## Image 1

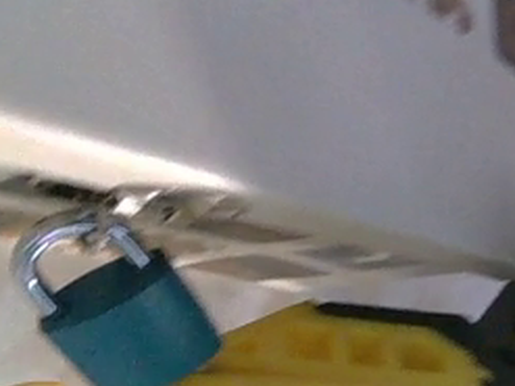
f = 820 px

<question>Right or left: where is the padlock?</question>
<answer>left</answer>
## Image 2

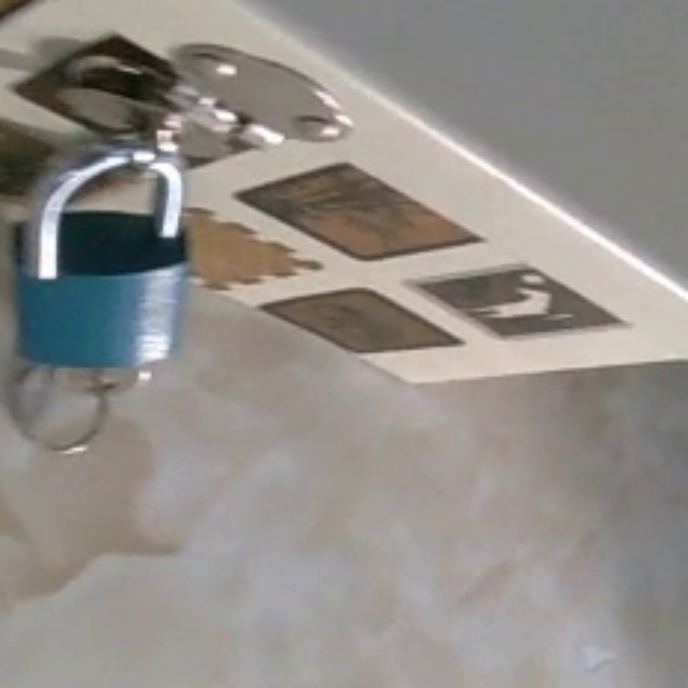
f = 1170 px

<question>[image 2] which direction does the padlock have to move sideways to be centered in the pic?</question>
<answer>right</answer>
